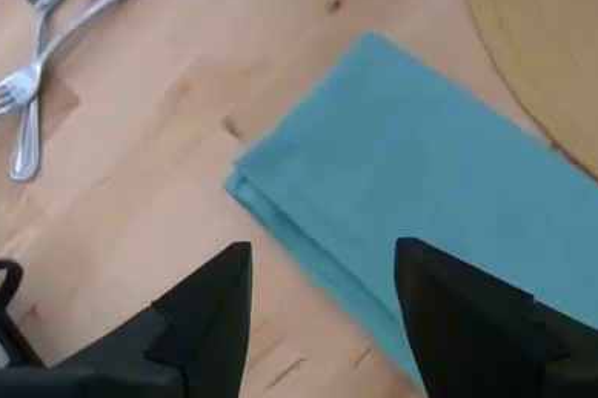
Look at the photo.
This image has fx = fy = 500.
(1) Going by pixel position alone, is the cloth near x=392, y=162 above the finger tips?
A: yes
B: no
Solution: A: yes
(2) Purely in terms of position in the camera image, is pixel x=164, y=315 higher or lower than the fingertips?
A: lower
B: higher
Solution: A: lower
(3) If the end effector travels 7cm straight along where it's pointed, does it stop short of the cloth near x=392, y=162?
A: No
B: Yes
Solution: B: Yes
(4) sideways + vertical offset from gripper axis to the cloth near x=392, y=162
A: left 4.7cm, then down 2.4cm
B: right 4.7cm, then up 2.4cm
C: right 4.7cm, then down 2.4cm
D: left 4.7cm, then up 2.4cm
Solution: C: right 4.7cm, then down 2.4cm
